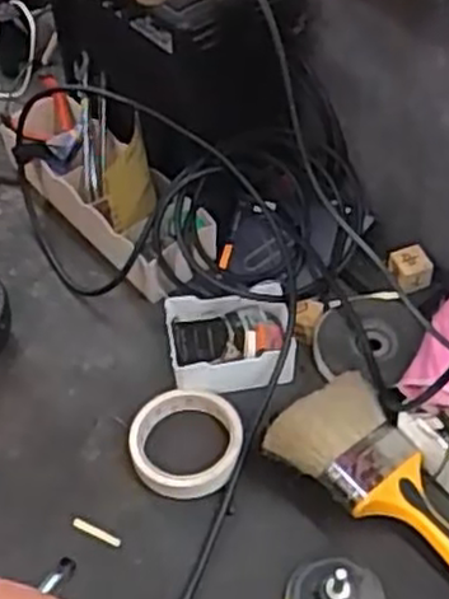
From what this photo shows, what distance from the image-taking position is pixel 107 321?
0.845 metres

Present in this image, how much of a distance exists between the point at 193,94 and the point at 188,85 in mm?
14

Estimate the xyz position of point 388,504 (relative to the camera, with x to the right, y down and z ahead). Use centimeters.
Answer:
(12.2, 15.1, 65.9)

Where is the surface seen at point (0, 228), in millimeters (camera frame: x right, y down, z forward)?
(-239, -77, 924)

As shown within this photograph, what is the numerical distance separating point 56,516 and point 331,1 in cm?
49.8

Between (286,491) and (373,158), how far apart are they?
0.330m

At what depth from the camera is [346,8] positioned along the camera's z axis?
75.4cm

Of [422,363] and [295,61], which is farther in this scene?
[295,61]

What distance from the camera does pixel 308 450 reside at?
658mm

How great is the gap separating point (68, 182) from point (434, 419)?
1.435ft

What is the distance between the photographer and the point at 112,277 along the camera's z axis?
0.854 m

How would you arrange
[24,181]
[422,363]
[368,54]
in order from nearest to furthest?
[422,363], [368,54], [24,181]

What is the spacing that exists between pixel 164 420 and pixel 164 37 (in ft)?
1.105

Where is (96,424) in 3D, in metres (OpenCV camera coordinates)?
(-0.112, 0.107, 0.766)

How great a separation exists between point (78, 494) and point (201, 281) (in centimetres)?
21.4

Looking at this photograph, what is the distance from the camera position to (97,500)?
2.370ft

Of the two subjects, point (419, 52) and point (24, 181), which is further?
point (24, 181)

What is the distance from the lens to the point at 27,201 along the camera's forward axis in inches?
37.36

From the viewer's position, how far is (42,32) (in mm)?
1075

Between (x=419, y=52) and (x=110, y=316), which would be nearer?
(x=419, y=52)

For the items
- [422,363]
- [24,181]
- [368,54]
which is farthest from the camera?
[24,181]

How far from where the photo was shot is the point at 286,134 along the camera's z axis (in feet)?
2.815

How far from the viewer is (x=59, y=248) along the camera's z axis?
35.94 inches
